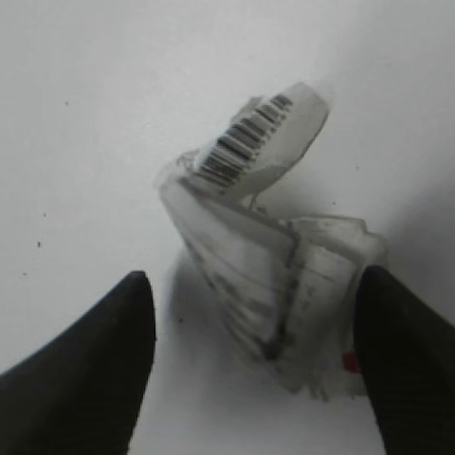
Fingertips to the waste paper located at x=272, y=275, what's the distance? Roughly 1.1 inches.
